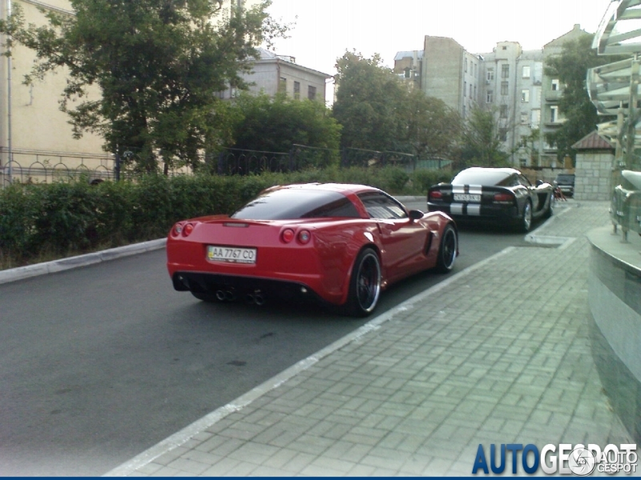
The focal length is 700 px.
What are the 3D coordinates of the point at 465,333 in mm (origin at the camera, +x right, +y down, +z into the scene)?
(1352, 873, 6492)

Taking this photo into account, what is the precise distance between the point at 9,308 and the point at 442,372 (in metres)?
4.73

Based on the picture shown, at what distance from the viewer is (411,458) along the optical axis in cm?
382

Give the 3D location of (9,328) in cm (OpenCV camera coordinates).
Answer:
(-295, 84, 662)

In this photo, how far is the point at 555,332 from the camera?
6.55 m

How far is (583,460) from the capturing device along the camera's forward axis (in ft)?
12.6

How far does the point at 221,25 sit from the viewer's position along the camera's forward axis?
55.5 feet

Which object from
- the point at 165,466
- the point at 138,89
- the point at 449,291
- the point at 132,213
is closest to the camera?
the point at 165,466

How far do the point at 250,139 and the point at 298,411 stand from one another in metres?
25.1

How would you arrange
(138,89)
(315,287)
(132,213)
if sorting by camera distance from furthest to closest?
1. (138,89)
2. (132,213)
3. (315,287)

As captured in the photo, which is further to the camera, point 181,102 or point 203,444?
point 181,102

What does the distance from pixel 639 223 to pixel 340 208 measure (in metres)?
3.22

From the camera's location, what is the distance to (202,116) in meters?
16.6

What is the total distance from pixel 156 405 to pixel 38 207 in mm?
6252

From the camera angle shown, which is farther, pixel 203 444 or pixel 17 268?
pixel 17 268

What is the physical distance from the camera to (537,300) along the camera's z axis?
7984mm

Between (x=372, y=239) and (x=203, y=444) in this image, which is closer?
(x=203, y=444)

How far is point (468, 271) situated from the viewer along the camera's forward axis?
998 cm

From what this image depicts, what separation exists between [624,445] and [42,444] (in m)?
3.37

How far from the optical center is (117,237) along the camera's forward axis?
11688 millimetres

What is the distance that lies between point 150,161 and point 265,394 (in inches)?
477

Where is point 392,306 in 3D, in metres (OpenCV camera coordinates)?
(0.80, 0.74, 7.75)

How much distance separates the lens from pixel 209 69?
639 inches
